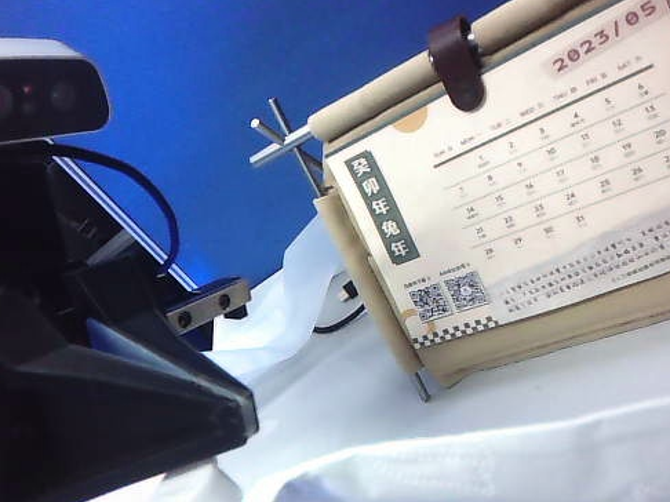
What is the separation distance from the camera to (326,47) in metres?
0.472

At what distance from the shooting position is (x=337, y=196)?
0.330 m

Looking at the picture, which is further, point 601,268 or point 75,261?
point 601,268

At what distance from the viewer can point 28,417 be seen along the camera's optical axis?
0.533 feet

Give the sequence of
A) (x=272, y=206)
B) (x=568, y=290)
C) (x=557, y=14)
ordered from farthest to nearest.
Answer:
(x=272, y=206)
(x=568, y=290)
(x=557, y=14)

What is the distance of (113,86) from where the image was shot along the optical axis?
476mm

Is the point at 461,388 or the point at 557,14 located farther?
the point at 461,388

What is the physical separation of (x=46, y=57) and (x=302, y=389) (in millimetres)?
293

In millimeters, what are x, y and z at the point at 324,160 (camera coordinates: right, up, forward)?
(-5, 47, 325)

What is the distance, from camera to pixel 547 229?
287mm

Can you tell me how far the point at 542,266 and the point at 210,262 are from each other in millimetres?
335

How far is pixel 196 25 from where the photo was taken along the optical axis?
0.459 meters

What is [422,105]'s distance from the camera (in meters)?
0.292

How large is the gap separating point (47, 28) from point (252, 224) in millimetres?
212

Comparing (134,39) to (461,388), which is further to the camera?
(134,39)

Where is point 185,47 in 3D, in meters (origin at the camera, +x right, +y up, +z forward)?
(-0.110, 0.150, 0.466)

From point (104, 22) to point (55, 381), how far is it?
0.378 metres

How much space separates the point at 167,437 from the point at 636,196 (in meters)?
0.217

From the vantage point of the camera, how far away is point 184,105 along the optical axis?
48.7 centimetres

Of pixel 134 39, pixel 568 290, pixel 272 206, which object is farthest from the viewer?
pixel 272 206

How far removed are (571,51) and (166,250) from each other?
15.12 inches

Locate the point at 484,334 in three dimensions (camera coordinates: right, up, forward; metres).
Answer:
(0.076, -0.042, 0.319)

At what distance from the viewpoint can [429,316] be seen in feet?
1.072
